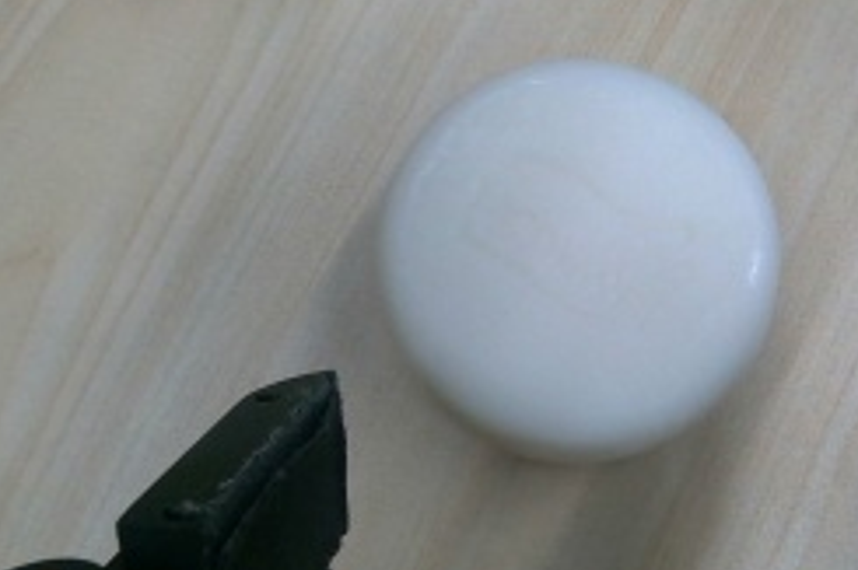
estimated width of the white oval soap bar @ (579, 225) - 6.3 cm
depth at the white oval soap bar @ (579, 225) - 11.7 cm
